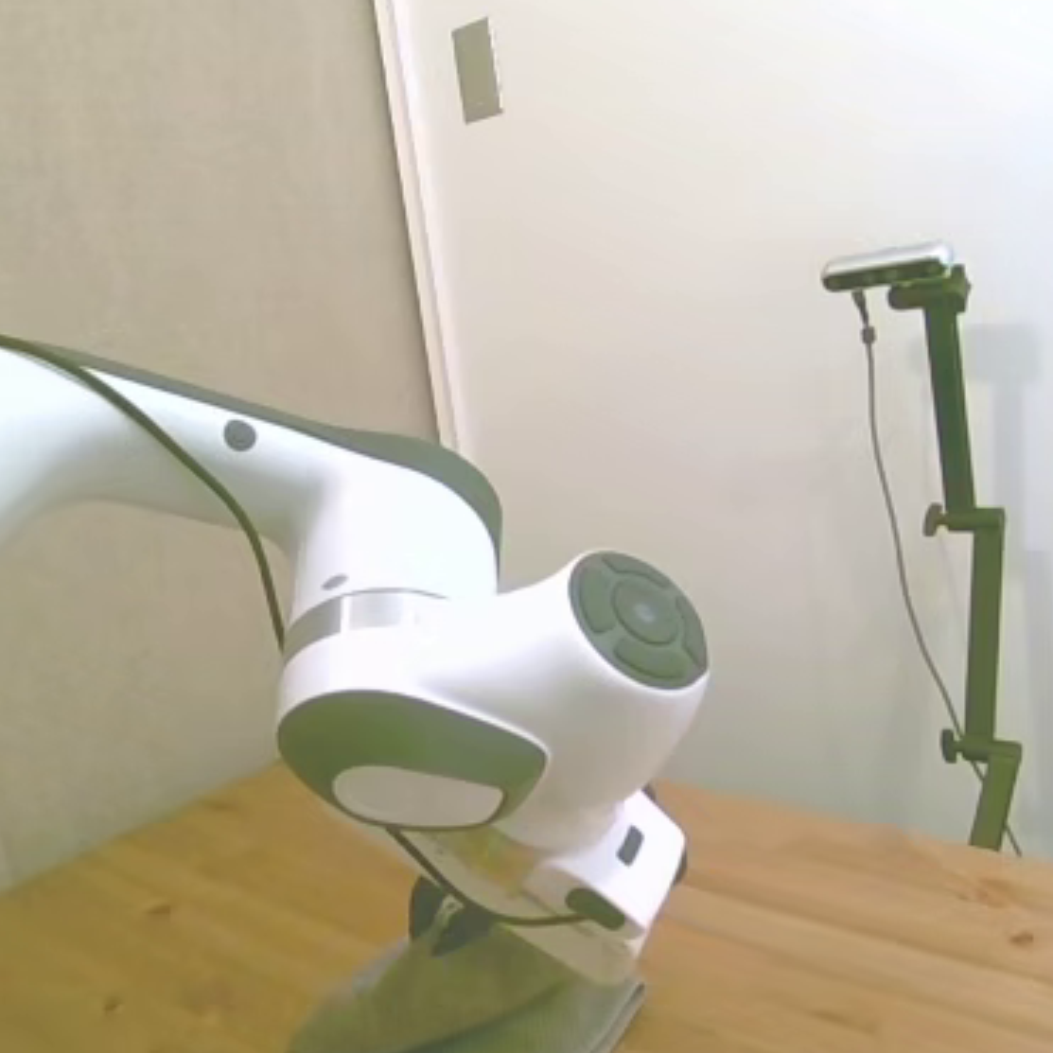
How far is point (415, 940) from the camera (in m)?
0.70
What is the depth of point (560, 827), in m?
0.51
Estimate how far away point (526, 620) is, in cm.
44.3
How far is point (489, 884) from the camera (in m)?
0.60
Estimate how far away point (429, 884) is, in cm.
64.5
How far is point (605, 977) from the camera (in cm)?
60.9
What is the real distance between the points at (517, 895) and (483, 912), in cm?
5.0
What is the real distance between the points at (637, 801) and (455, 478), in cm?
19.4
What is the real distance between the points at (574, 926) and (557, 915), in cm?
1.1
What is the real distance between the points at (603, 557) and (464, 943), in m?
0.32
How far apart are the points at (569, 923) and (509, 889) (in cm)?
3.7
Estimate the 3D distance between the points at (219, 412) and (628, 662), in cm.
20.4
